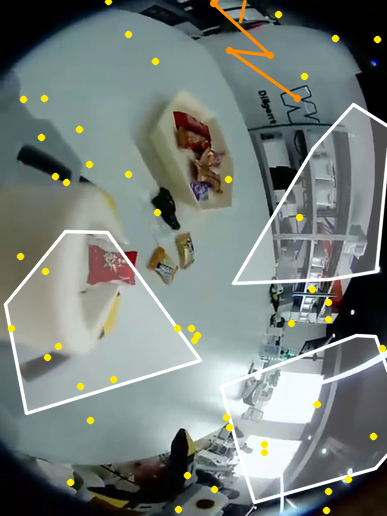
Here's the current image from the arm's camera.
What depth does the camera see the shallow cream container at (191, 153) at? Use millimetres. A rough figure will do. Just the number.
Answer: 219
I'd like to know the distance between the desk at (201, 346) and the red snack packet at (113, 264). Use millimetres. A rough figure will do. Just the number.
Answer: 218
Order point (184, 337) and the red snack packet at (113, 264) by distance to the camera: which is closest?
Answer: red snack packet at (113, 264)
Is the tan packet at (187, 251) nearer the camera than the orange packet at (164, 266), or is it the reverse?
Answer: orange packet
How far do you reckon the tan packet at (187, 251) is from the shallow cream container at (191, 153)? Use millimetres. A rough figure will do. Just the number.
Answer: 150
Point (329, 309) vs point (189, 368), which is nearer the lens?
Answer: point (189, 368)
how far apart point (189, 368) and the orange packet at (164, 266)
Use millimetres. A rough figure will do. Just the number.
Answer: 183
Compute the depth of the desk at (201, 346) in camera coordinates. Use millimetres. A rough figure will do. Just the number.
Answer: 273
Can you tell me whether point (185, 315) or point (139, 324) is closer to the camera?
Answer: point (139, 324)
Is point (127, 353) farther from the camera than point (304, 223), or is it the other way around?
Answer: point (304, 223)
